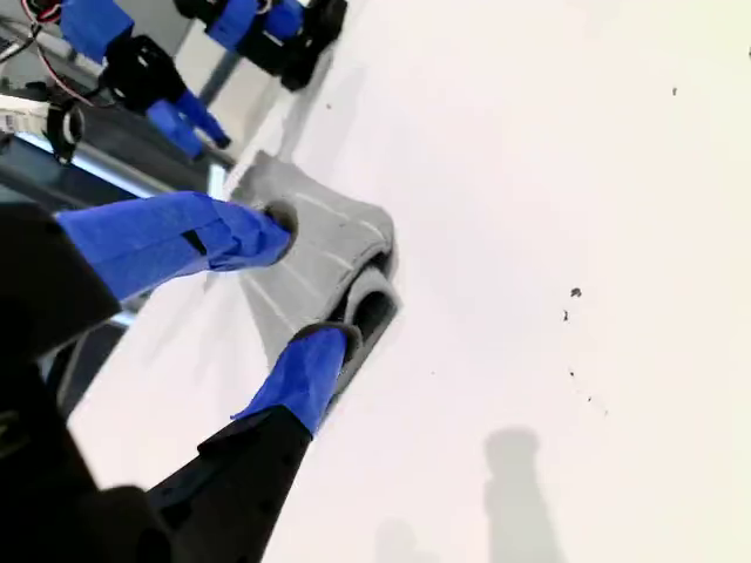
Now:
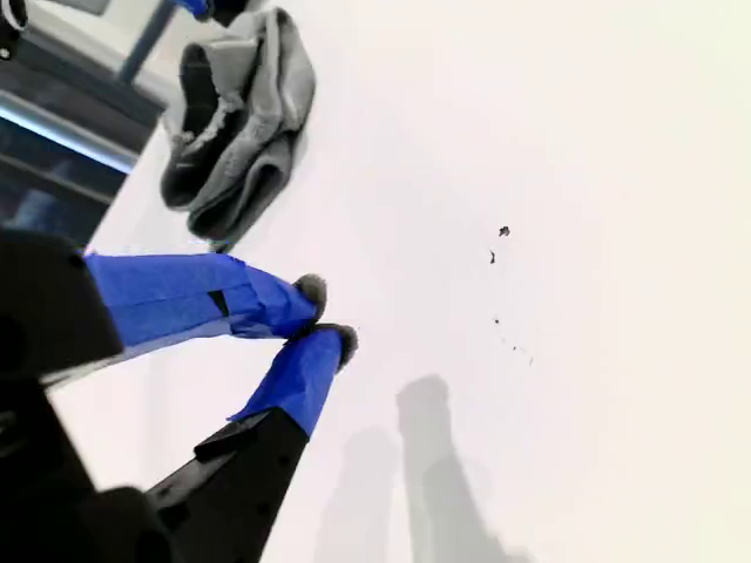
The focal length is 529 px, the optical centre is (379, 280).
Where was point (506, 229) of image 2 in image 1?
[577, 291]
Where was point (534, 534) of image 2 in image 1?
out of view
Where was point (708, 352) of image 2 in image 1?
out of view
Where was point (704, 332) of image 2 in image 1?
out of view
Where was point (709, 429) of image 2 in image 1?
out of view
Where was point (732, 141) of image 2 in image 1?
out of view
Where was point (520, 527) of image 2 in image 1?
out of view
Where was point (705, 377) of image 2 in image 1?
out of view
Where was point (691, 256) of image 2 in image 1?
out of view
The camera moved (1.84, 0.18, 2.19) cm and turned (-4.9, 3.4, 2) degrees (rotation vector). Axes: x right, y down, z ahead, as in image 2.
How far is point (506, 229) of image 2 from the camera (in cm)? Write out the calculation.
Match in image 1: (577, 291)
Lens distortion: small
With the camera's turn undone = (577, 291) rotated by (4.9, -3.4, -2) degrees = (542, 240)
Parallax in x = 542 - 506 = 36 px
Pixels from centre = 542 - 379 = 163 px
Depth = (focal length * move right - pixels from centre * move ahead) / parallax = (529 * 1.84 - 163 * 2.19) / 36 = (973.36 - 356.97) / 36 = 616.39 / 36 = 17.1 cm
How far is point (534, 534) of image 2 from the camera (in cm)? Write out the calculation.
Match in image 1: out of view, so can't triangulate
Estimated depth ≈ 12.9 cm
